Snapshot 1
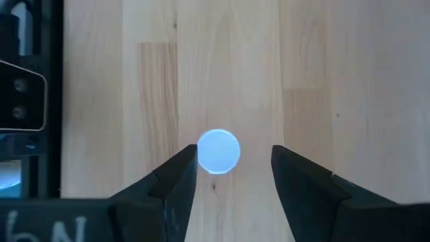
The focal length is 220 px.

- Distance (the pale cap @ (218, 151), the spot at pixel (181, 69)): 10cm
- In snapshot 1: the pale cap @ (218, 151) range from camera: 13cm
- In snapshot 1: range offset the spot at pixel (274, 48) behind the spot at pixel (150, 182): 13cm
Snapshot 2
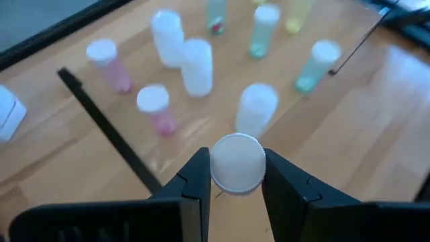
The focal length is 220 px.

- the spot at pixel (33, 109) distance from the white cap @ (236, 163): 47cm
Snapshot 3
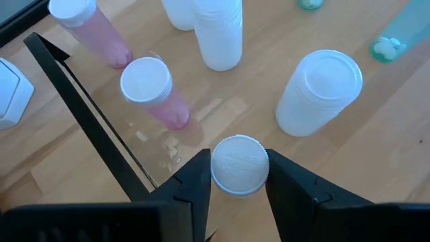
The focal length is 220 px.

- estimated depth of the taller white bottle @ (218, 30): 14cm
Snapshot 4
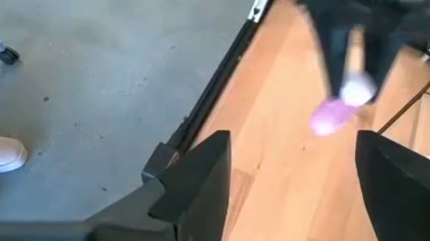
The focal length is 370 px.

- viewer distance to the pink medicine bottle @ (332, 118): 29cm
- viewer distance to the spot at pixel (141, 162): 135cm
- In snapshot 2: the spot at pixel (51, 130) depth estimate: 39cm
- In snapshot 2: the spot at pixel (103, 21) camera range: 50cm
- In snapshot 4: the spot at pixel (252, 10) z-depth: 64cm
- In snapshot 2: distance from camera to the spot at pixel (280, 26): 31cm
